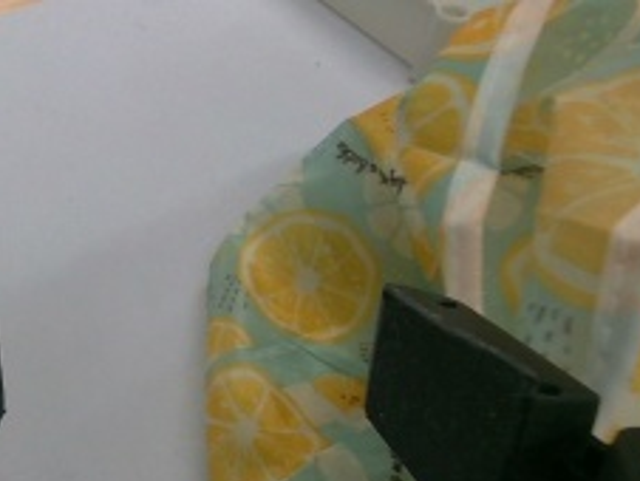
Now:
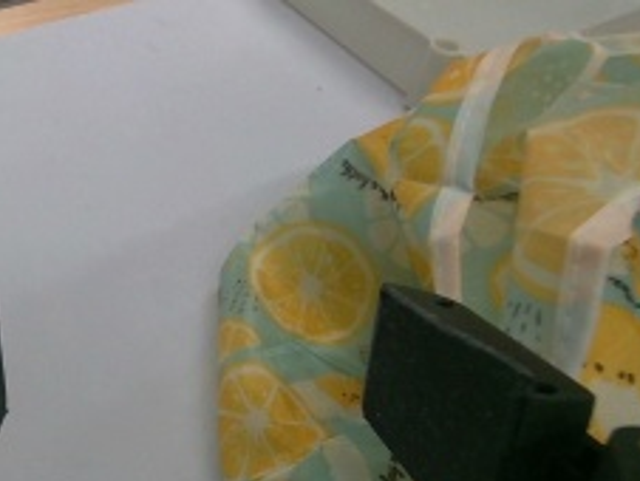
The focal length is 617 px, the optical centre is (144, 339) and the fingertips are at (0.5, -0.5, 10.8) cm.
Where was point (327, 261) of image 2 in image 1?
[324, 252]
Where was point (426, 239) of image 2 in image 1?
[438, 223]
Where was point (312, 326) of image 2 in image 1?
[309, 323]
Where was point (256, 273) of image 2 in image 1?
[247, 266]
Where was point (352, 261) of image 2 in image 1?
[351, 252]
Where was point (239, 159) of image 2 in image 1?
[232, 143]
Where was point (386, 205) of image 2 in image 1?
[386, 189]
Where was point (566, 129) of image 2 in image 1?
[601, 95]
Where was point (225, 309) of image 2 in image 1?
[213, 308]
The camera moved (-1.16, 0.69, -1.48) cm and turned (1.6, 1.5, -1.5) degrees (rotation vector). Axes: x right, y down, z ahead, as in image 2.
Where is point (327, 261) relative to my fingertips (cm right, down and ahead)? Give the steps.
Same point in image 1: (324, 252)
Lens distortion: small
Corrected for the turn = (324, 252) rotated by (-1.6, -1.5, 1.5) degrees = (308, 275)
Parallax in x = 308 - 327 = -19 px
Pixels from centre = 308 - 144 = 164 px
Depth = (focal length × move right - pixels from centre × move ahead) / parallax = (617 × (-1.16) - 164 × (-1.48)) / (-19) = (-715.72 - (-242.72)) / (-19) = -473 / (-19) = 24.9 cm
Right of the camera = (x - centre x) × depth / focal length = (327 - 144) × 24.9 / 617 = 7.4 cm
Down from the camera = (y - centre y) × depth / focal length = (261 - 339) × 24.9 / 617 = -3.1 cm
Offset = (right, down, depth) - fingertips = (7.4, -3.1, 24.9) - (0.5, -0.5, 10.8) = (6.9, -2.6, 14.1) cm
If I closed now, would that point be between the fingertips? no
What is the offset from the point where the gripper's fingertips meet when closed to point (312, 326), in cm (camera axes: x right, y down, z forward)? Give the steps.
Same point in image 1: (309, 323)
Lens distortion: small
Corrected for the turn = (309, 323) rotated by (-1.6, -1.5, 1.5) degrees = (292, 344)
Parallax in x = 292 - 312 = -20 px
Pixels from centre = 292 - 144 = 148 px
Depth = (focal length × move right - pixels from centre × move ahead) / parallax = (617 × (-1.16) - 148 × (-1.48)) / (-20) = (-715.72 - (-219.04)) / (-20) = -496.68 / (-20) = 24.8 cm
Right of the camera = (x - centre x) × depth / focal length = (312 - 144) × 24.8 / 617 = 6.8 cm
Down from the camera = (y - centre y) × depth / focal length = (326 - 339) × 24.8 / 617 = -0.5 cm
Offset = (right, down, depth) - fingertips = (6.8, -0.5, 24.8) - (0.5, -0.5, 10.8) = (6.3, 0.0, 14.0) cm
If I closed now, would that point be between the fingertips? no
